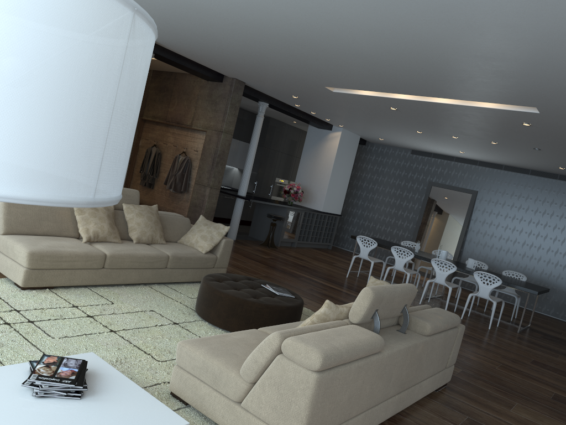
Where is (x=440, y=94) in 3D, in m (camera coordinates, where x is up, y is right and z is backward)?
(1.50, 1.99, -6.22)

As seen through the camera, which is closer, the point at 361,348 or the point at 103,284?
the point at 361,348

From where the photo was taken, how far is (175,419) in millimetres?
2467

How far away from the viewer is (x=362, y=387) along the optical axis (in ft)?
9.48

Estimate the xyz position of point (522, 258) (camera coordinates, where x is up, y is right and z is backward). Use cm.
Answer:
(-101, 529, -1085)

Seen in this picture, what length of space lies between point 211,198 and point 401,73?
4.35 meters

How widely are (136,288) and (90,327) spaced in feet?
4.39

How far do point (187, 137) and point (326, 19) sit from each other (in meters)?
5.35

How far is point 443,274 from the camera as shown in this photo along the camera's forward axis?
315 inches

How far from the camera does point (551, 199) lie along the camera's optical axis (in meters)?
10.6

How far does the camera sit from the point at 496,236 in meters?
11.2

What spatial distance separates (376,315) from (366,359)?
1.45 feet

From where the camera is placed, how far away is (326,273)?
8.99 metres

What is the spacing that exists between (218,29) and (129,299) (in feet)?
10.6

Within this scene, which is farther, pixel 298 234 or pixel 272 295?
pixel 298 234

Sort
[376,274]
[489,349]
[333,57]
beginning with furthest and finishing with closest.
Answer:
[376,274], [489,349], [333,57]

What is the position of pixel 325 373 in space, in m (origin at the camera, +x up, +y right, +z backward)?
(-0.82, 0.21, -2.49)

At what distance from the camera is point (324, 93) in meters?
8.00

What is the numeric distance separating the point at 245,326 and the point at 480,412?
210 cm

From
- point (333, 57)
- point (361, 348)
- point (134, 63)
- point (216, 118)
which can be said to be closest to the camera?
point (134, 63)

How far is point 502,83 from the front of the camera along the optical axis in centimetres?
512

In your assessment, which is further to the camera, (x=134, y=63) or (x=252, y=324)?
(x=252, y=324)

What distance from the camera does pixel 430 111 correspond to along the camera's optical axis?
740cm
